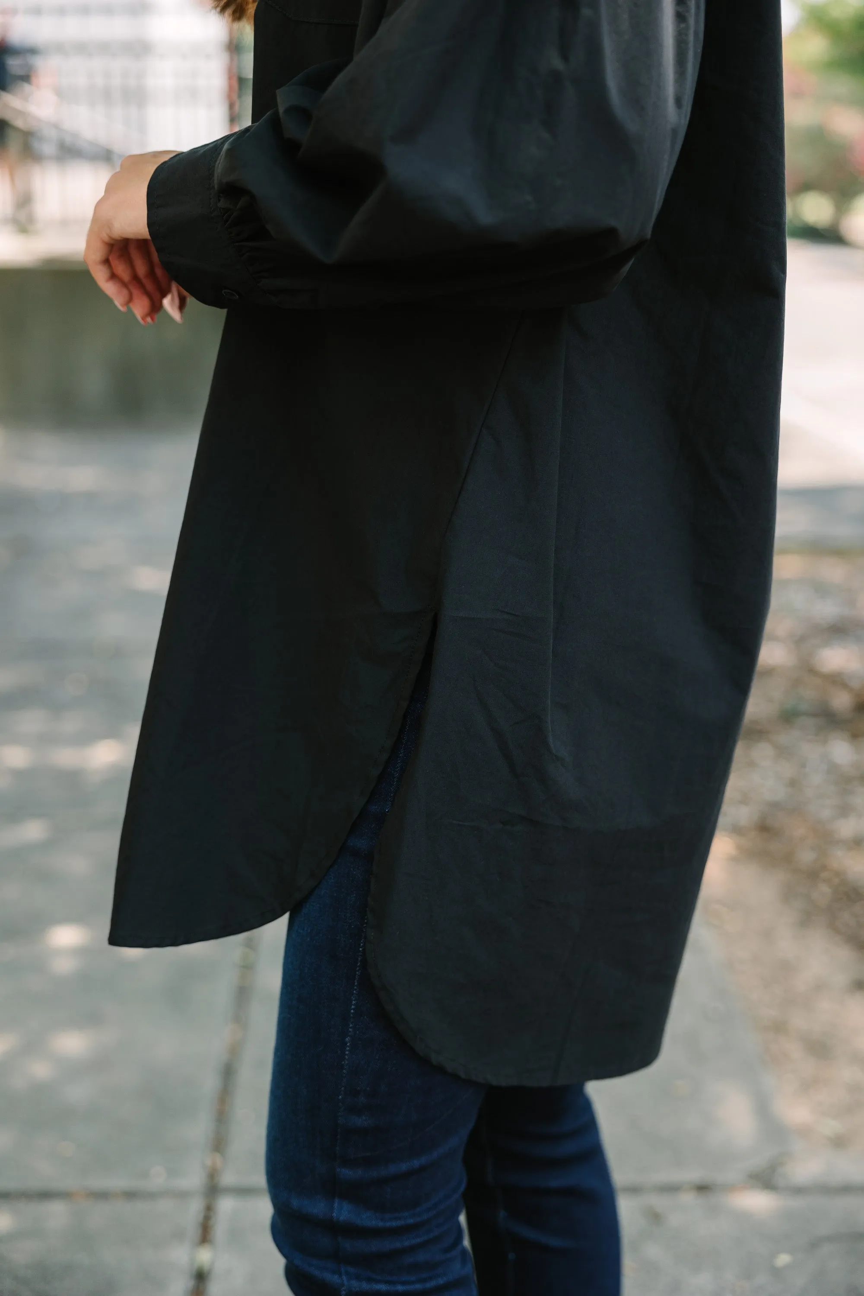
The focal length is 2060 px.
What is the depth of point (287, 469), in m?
1.442
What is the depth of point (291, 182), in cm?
129.9
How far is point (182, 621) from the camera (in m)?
1.456
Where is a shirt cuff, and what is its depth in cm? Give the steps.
Pixel: (197, 231)
Endpoints: (170, 158), (224, 306)
Size in pixels = √((224 − 170)² + (306 − 158)²) = 158 px
Physical size ≈ 10.5 cm
Depth = focal length × physical size ÷ size in pixels = 2060 × 10.5 ÷ 158 = 136.9 cm
